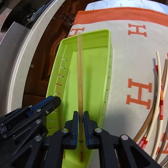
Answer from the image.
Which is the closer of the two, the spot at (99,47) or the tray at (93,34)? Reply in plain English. Of the spot at (99,47) and the tray at (93,34), nearest the camera position is the tray at (93,34).
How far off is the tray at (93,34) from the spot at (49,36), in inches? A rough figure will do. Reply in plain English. Straight-line distance, the spot at (49,36) to the tray at (93,34): 9 in.
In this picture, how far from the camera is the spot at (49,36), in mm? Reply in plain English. In this image, the depth of the spot at (49,36) is roughly 288 mm.
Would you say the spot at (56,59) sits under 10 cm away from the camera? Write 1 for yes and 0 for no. 0
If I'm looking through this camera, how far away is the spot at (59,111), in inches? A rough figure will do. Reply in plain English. The camera sees the spot at (59,111) at a depth of 7 in.
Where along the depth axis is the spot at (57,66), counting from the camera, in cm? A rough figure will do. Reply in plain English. The z-distance from the camera to the spot at (57,66) is 18 cm.
